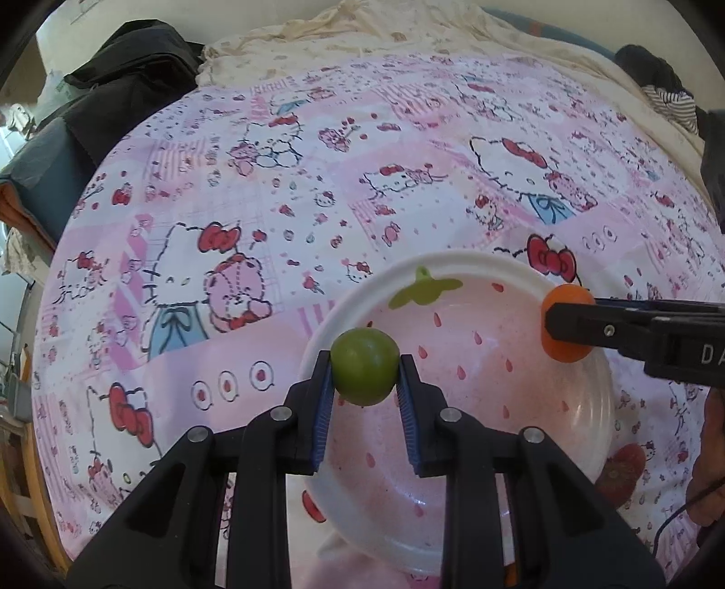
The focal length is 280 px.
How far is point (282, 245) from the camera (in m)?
0.197
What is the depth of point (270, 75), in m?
0.528
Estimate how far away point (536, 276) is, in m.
0.165
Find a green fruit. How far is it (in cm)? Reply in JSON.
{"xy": [363, 356], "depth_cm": 10.3}
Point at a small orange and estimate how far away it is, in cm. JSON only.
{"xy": [567, 352], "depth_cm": 11.7}
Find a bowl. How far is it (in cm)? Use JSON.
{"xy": [469, 332], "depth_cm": 17.4}
